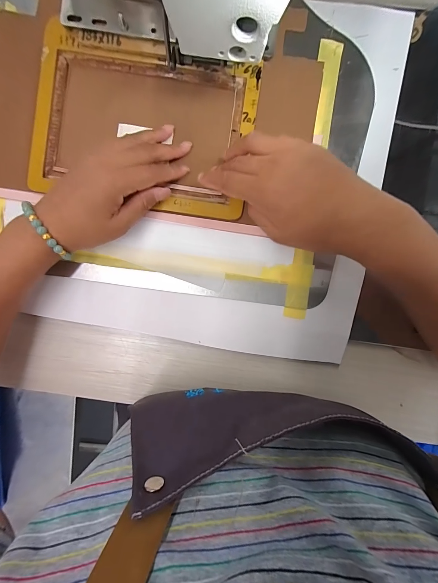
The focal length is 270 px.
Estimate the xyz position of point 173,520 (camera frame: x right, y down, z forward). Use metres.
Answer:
(-0.028, 0.142, 0.167)

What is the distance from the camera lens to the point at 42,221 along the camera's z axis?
0.239 metres

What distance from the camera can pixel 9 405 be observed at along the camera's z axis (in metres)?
0.572

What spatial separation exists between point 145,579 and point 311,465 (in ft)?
0.393

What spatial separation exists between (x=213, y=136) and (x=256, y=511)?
0.333 meters

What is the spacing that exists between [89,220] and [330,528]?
27.9 cm

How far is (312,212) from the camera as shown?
0.208 meters

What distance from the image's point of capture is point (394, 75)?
29.1cm

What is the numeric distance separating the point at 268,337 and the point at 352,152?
222 millimetres

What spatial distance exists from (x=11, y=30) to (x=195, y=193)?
26.2cm

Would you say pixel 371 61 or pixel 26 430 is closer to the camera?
pixel 371 61

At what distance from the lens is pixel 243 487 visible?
0.182 m

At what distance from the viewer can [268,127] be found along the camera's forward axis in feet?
0.948

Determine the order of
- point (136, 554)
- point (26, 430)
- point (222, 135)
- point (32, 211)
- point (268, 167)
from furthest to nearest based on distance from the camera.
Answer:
1. point (26, 430)
2. point (222, 135)
3. point (32, 211)
4. point (268, 167)
5. point (136, 554)

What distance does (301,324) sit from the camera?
0.298 meters

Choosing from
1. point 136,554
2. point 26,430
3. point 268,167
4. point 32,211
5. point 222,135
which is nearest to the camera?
point 136,554

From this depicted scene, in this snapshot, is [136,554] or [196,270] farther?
[196,270]

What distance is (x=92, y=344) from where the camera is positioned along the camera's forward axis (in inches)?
12.18

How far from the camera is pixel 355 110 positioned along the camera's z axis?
0.961 ft

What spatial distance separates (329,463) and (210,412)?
0.304 feet

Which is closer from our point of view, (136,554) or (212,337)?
(136,554)

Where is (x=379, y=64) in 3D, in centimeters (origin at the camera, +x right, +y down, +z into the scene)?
(17.4, -24.6, 29.1)

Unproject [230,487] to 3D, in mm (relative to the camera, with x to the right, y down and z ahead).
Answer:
(8, 133, 183)
